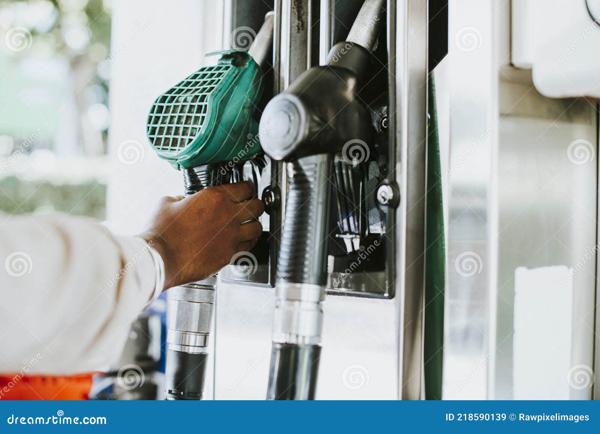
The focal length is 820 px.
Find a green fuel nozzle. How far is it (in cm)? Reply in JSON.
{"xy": [209, 114], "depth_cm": 81.9}
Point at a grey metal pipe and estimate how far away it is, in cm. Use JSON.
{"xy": [263, 42], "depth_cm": 93.4}
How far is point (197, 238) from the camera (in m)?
0.848
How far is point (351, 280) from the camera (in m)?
0.819
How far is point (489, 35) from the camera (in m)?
0.721
